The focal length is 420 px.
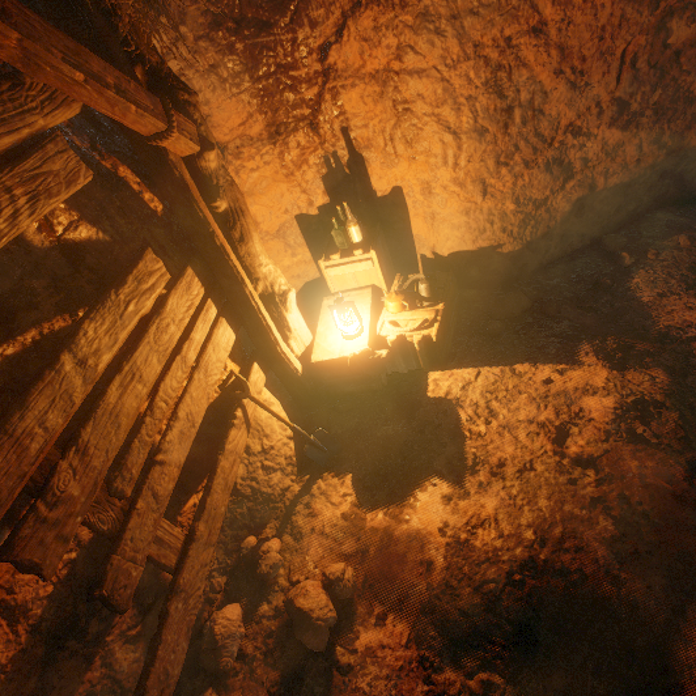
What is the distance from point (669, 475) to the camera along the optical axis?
2.83 m

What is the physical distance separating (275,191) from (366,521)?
3.76 meters

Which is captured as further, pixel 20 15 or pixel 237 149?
pixel 237 149

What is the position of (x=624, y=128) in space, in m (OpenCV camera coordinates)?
(2.86, -2.26, 4.30)

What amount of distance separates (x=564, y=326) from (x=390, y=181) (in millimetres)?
2503

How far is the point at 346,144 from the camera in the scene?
4.68 m

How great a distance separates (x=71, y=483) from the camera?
1964mm

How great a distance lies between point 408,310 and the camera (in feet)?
14.3

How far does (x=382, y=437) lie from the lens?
12.8ft

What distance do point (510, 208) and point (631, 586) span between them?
3.67 m

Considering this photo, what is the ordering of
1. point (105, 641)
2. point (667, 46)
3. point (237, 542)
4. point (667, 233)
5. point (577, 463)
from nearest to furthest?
point (105, 641), point (577, 463), point (237, 542), point (667, 46), point (667, 233)

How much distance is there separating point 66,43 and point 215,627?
359cm

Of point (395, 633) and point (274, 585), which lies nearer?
point (395, 633)

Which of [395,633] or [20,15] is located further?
[395,633]

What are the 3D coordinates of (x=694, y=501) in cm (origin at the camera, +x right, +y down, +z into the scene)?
(231, 103, 269)

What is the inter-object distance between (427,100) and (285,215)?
6.83 ft

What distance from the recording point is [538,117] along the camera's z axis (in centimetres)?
414

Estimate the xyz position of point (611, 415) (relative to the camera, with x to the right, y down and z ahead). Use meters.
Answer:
(2.09, 0.54, 3.23)

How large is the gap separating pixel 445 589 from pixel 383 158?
422 centimetres

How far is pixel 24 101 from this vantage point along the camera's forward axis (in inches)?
83.2

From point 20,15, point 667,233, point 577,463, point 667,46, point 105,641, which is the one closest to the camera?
point 20,15

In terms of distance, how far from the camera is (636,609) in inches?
94.8

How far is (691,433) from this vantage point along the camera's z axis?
9.79 feet
